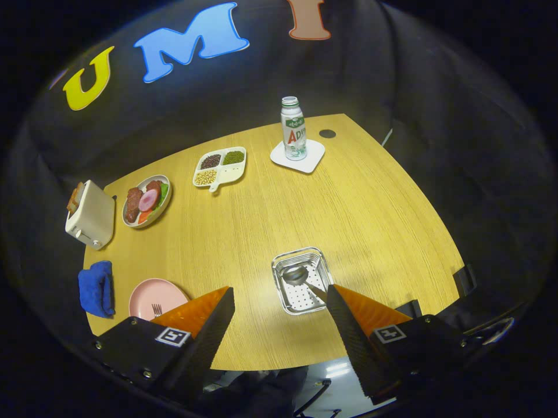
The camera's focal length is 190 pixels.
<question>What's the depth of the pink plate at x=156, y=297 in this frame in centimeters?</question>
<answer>~31.9 centimetres</answer>
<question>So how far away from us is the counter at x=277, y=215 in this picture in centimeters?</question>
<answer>~42.3 centimetres</answer>
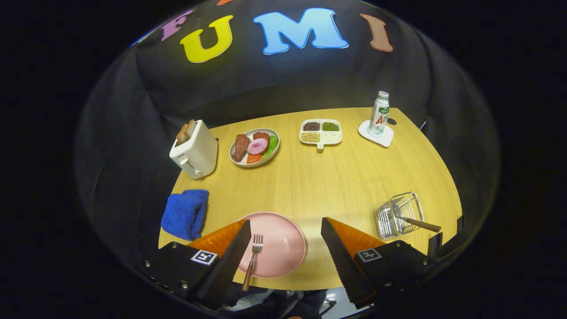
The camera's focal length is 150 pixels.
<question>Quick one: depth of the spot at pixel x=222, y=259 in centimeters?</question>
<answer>~6.7 centimetres</answer>
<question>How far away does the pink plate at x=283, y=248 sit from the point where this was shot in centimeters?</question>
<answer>~29.5 centimetres</answer>
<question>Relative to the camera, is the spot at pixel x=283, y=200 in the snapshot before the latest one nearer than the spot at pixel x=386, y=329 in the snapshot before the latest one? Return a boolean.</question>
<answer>False</answer>
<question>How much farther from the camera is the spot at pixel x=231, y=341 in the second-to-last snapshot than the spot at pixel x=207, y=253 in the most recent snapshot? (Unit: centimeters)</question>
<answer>20.0 centimetres</answer>
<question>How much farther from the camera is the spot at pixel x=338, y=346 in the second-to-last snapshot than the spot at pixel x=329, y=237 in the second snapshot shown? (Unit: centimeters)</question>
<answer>11.6 centimetres</answer>
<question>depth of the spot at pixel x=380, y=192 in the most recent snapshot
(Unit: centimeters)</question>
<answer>~33.9 centimetres</answer>
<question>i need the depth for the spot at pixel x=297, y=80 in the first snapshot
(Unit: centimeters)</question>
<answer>~51.1 centimetres</answer>
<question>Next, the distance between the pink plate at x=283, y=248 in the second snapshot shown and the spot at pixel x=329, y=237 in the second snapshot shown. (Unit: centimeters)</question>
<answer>~23.5 centimetres</answer>
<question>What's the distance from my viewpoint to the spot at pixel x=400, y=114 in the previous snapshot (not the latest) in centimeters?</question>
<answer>~53.8 centimetres</answer>
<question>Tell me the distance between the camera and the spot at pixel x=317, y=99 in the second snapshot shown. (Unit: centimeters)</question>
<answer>~63.5 centimetres</answer>
